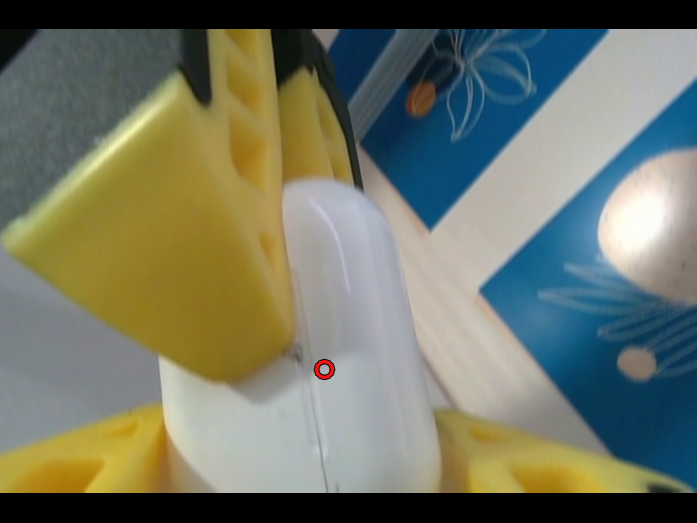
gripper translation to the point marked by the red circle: right: 0 inches, up: 1 inch, back: 0 inches
